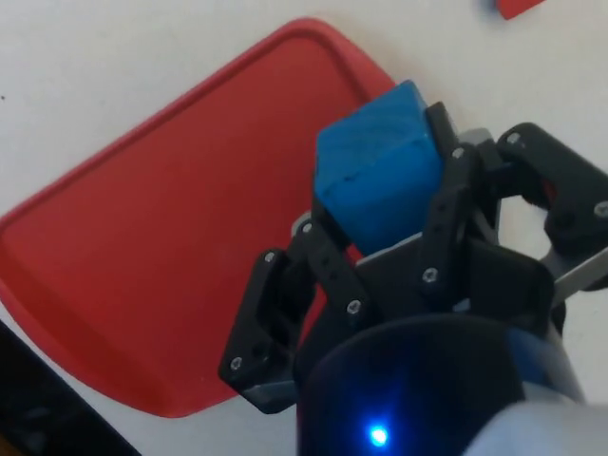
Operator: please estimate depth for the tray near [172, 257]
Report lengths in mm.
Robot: 485 millimeters
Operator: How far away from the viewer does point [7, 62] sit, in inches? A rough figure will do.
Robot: 16 inches
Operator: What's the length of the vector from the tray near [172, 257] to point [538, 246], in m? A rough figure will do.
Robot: 0.29 meters
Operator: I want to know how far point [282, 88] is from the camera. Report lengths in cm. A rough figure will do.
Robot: 40 centimeters
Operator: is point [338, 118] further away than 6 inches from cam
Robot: yep
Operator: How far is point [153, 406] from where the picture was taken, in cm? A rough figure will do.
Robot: 57 centimeters
